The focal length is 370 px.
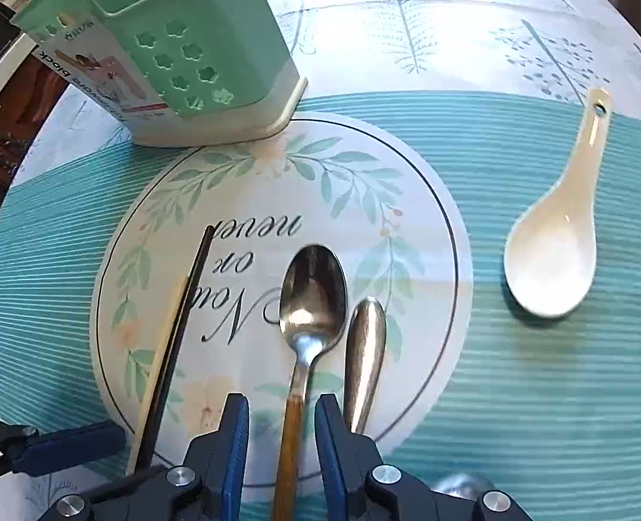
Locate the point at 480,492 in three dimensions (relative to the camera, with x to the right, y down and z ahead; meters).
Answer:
(0.059, 0.077, 0.100)

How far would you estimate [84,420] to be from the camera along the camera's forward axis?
0.15m

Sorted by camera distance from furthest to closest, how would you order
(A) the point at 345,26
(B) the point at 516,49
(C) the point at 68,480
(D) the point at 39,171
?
(D) the point at 39,171 > (A) the point at 345,26 > (B) the point at 516,49 > (C) the point at 68,480

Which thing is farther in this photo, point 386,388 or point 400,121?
point 400,121

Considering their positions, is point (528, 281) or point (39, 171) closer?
point (528, 281)

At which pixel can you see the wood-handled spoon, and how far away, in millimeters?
(302, 385), 127 millimeters

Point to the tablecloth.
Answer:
[559, 415]

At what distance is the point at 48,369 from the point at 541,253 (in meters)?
0.27

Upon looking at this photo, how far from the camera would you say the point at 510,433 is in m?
0.11

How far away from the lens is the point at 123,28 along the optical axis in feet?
0.41

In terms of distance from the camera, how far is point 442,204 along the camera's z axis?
0.508 feet

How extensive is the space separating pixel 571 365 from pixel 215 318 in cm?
15.3

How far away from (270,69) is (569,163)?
152 mm

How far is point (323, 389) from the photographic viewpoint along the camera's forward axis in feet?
0.44

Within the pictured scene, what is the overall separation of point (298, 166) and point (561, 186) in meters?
0.13

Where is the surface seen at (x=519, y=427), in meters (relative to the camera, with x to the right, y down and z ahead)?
(0.076, 0.057, 0.110)

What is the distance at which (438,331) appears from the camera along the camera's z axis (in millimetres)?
133

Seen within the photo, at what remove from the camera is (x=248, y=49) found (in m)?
0.15

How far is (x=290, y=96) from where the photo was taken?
19.8 cm
